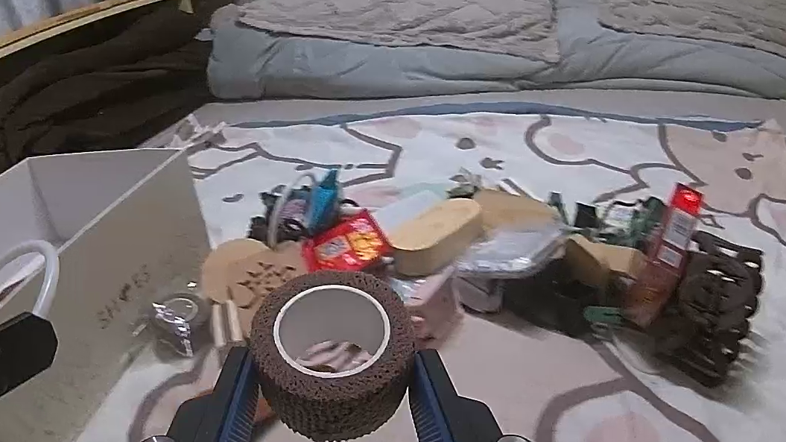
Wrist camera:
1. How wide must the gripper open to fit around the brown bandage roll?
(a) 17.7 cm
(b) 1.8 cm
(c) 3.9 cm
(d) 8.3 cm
c
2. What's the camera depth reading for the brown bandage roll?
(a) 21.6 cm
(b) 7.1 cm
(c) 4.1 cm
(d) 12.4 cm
d
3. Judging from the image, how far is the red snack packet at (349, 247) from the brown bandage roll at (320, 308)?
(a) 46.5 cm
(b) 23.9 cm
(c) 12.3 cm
b
